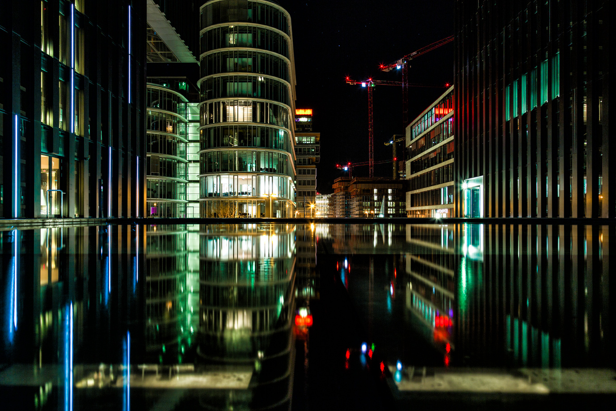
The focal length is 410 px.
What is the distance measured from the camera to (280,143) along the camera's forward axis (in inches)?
2445

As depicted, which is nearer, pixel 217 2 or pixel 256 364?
pixel 256 364

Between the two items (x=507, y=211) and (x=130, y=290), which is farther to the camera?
(x=507, y=211)

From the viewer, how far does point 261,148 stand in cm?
5943

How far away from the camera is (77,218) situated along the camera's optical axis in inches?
913

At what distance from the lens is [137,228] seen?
14593 millimetres

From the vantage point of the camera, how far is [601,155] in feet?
93.5

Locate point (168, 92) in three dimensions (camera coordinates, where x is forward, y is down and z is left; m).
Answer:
(59.51, -16.32, 20.23)

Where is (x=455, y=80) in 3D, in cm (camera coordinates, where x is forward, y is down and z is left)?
(5481, -1653, -1950)

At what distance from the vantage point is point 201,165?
6103cm

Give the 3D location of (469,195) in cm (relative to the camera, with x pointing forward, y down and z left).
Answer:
(5286, -124, -2069)

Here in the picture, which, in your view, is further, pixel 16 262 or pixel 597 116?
pixel 597 116

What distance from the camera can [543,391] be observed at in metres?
1.00

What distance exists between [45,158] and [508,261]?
26273mm

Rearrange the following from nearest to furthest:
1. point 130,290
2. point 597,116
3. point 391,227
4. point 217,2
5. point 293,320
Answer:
point 293,320 → point 130,290 → point 391,227 → point 597,116 → point 217,2

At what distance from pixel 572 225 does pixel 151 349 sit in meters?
23.5

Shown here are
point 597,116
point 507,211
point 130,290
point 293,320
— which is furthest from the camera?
point 507,211

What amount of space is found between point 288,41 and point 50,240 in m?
62.2

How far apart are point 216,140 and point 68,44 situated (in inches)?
1414

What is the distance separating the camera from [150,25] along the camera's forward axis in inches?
1528

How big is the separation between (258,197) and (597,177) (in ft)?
134

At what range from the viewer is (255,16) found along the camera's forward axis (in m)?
58.5

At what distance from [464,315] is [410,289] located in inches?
25.8
